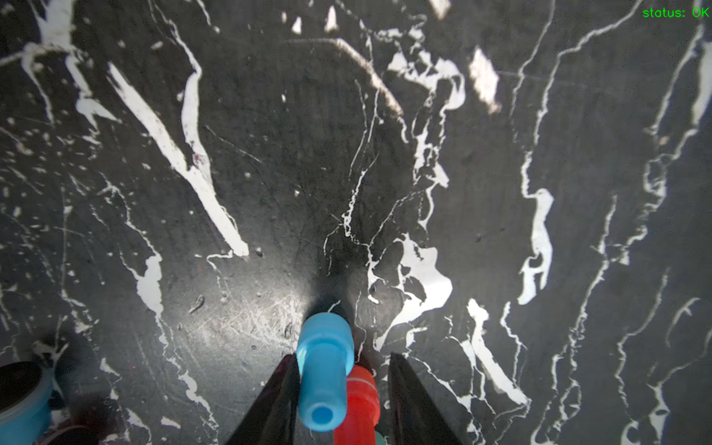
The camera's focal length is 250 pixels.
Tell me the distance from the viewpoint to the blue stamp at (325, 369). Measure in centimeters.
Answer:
9.3 cm
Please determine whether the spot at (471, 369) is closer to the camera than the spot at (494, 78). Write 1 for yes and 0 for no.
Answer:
0
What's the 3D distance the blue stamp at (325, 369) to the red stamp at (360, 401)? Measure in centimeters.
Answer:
3.5 cm
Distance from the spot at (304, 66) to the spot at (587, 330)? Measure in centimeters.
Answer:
17.7 cm
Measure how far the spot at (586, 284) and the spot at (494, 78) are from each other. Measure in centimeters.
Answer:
10.2 cm
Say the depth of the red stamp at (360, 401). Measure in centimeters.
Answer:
11.3 cm
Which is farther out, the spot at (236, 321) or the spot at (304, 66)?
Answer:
the spot at (236, 321)
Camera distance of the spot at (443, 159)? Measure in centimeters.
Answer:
10.1 cm
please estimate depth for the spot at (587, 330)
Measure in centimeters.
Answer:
12.6 cm
